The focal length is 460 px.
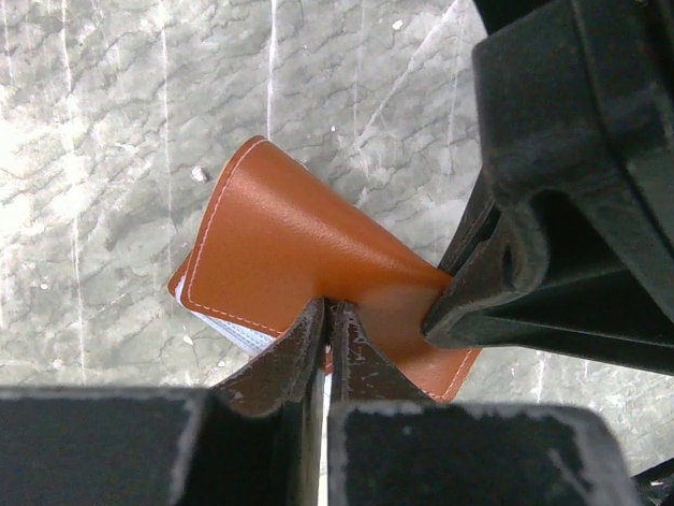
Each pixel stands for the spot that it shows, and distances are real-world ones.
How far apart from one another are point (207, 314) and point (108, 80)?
0.098m

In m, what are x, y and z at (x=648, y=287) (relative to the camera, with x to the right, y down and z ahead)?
(0.043, 0.005, 0.062)

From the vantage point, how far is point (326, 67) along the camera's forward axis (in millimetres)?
183

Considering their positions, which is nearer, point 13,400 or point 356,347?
point 13,400

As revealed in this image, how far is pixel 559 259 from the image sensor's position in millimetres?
69

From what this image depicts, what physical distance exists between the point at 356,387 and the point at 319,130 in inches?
5.11

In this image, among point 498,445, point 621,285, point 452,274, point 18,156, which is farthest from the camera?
point 18,156

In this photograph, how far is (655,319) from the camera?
3.70 inches

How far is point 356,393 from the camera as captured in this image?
77 mm

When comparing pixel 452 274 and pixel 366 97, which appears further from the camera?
pixel 366 97

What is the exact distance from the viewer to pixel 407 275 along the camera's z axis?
0.443ft

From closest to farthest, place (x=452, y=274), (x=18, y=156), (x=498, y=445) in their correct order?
1. (x=498, y=445)
2. (x=452, y=274)
3. (x=18, y=156)

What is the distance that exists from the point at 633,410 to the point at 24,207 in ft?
0.965

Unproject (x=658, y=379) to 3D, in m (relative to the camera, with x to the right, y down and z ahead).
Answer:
(0.165, 0.065, 0.230)

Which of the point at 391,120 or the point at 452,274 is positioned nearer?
the point at 452,274

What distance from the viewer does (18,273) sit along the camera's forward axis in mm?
183

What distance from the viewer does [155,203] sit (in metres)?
0.185

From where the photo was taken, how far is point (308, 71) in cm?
18.3

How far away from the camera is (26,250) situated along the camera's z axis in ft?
0.597

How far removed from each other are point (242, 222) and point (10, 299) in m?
0.116

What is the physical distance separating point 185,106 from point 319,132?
52 mm

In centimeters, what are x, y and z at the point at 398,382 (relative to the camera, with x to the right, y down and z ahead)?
(1.1, 2.3, 8.3)
